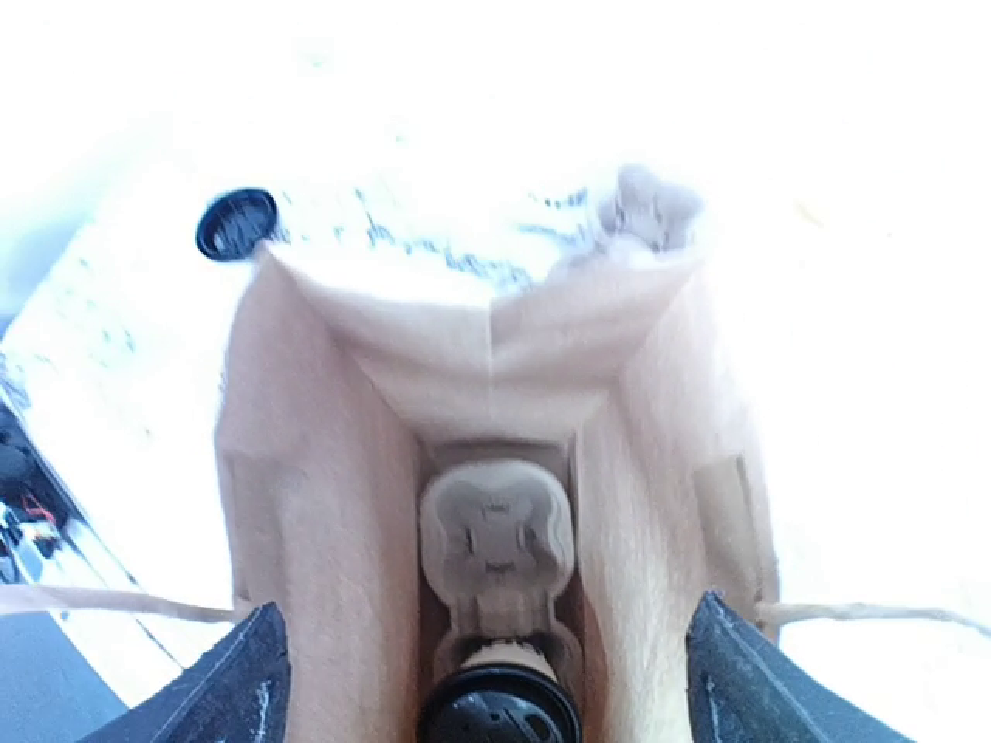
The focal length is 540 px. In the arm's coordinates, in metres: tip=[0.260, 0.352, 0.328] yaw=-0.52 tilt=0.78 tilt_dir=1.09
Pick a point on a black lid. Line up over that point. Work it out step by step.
Black lid: at (500, 703)
Spot straight below the gripper: (499, 570)
Gap right in the picture ~ 0.000 m
Gap up in the picture ~ -0.063 m
Picture right, in the arm's axes = (cos(yaw), sin(yaw)) = (cos(-0.52), sin(-0.52)) = (0.868, -0.497)
Picture up, in the arm's axes = (-sin(yaw), cos(yaw)) = (0.497, 0.868)
Move = gap right * picture right + gap up * picture up = 0.000 * (0.868, -0.497) + (-0.063) * (0.497, 0.868) = (-0.031, -0.055) m
New position = tip + move = (0.260, 0.352) + (-0.031, -0.055) = (0.229, 0.297) m
Distance to move = sqrt((-0.031)**2 + (-0.055)**2) = 0.063 m
Lined up before the move (within 0.02 m)? 0.063 >= 0.02, so no
